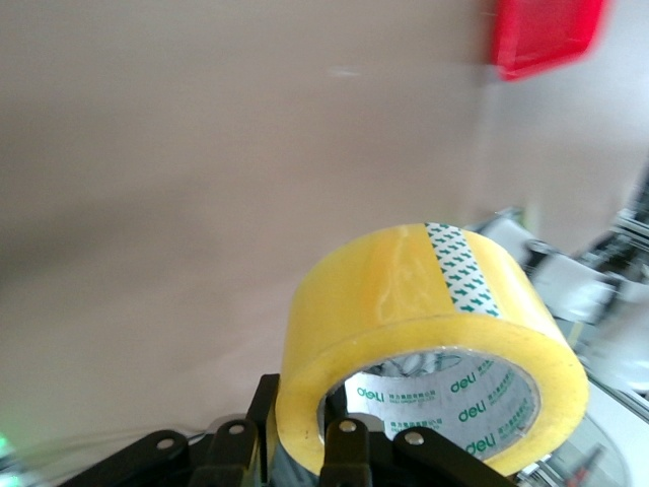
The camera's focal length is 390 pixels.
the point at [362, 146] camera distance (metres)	0.609
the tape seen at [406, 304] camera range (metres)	0.117
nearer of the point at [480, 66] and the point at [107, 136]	point at [107, 136]
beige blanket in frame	0
